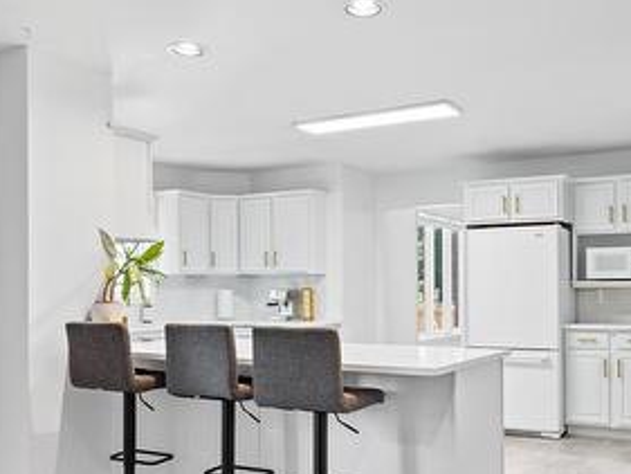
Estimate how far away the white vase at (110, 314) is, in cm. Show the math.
Opposite edges: (88, 312), (127, 314)
Physical span ≈ 20.5 cm
Apparent span = √((127 - 88)² + (314 - 312)²) = 39 px
Focal length ≈ 710 px
Distance = focal length × physical span / apparent span = 710 × 20.5 / 39 = 373.2 cm
